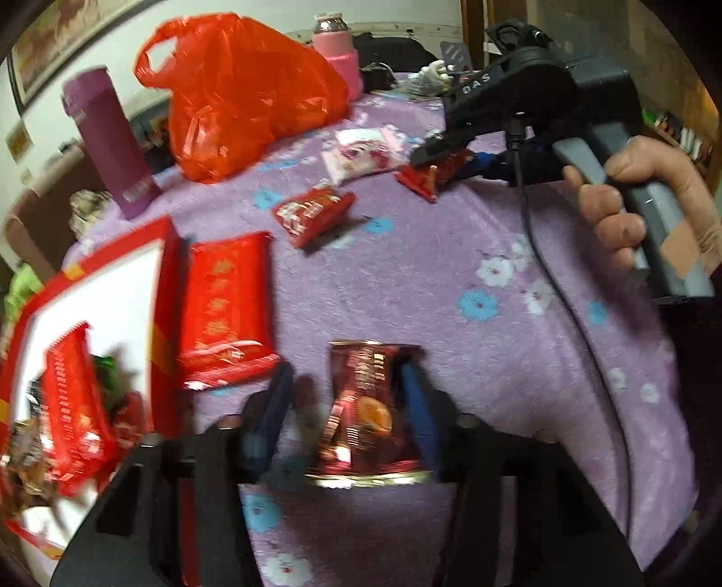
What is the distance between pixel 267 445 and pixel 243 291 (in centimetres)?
9.4

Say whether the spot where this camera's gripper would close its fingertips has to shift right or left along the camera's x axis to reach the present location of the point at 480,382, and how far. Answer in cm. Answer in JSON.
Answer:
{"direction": "right", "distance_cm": 6.3}

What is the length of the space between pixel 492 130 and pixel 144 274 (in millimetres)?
279

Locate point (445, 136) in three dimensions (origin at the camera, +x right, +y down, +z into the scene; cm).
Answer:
(6.8, -11.0, 16.1)

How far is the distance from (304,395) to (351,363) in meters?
0.028

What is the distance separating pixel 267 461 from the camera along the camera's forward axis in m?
0.072

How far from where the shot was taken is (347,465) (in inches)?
3.67

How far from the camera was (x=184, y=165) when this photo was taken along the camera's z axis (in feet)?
0.878

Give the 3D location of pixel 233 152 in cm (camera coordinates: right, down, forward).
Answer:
(-12.7, -16.0, 26.2)

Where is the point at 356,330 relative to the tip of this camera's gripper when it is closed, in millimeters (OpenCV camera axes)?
(5, -17, 12)

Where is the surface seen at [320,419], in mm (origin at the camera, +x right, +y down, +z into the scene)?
(-12, 55, 115)

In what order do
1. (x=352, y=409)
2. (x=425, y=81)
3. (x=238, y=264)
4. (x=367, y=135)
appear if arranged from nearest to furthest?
1. (x=352, y=409)
2. (x=238, y=264)
3. (x=367, y=135)
4. (x=425, y=81)

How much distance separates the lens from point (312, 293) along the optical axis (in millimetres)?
161

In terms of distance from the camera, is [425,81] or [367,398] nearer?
[367,398]

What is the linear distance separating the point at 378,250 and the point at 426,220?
0.046m

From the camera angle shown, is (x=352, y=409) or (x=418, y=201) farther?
(x=418, y=201)

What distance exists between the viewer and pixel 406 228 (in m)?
0.186

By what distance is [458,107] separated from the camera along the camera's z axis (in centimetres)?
12.5

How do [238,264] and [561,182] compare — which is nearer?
[238,264]

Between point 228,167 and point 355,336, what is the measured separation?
0.813ft

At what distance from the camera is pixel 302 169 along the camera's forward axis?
0.839ft

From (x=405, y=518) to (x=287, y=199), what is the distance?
9.18 inches

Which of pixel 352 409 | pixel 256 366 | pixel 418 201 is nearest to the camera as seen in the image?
pixel 352 409

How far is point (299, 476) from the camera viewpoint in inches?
3.87

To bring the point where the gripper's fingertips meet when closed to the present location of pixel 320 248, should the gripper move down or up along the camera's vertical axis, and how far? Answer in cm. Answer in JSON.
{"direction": "up", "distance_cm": 6.6}

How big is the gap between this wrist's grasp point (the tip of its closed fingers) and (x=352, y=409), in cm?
2.8

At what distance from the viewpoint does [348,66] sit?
0.354 metres
